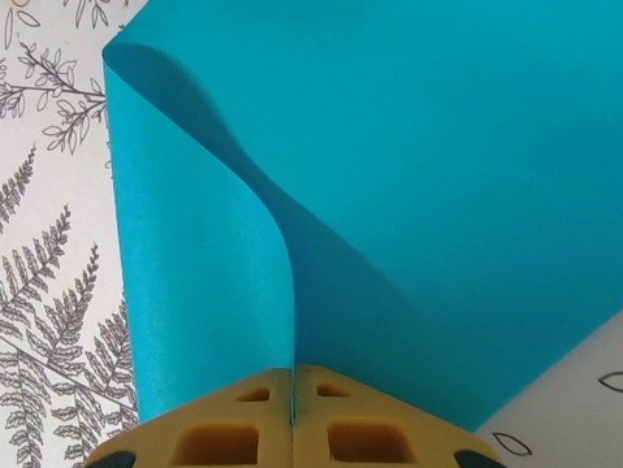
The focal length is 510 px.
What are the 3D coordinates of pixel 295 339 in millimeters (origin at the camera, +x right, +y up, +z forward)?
(-3, -19, 95)

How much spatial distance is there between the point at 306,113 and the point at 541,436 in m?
0.064

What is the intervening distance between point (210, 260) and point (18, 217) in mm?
62

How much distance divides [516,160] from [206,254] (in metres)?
0.058

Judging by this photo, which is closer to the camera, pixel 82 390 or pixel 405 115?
pixel 405 115

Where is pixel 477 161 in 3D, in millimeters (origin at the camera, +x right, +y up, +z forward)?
(26, 11, 79)

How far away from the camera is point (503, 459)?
84mm

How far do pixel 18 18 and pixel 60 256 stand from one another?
0.196 ft

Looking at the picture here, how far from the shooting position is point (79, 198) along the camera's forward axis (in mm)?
117

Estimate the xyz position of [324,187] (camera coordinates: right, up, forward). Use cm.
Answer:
(0.2, 0.8, 9.0)

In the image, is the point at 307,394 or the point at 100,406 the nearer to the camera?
the point at 307,394

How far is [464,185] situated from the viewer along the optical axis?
0.264 feet

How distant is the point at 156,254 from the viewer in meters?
0.104

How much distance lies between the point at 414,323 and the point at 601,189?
0.034m

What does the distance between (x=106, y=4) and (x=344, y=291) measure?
0.081 m

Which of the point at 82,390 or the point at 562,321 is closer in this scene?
the point at 562,321

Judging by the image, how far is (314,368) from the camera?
9.0 cm

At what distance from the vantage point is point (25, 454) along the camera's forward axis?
5.27 inches

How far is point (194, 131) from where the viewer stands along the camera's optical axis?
3.89 inches

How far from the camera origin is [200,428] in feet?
0.237

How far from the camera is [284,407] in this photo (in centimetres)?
7.6
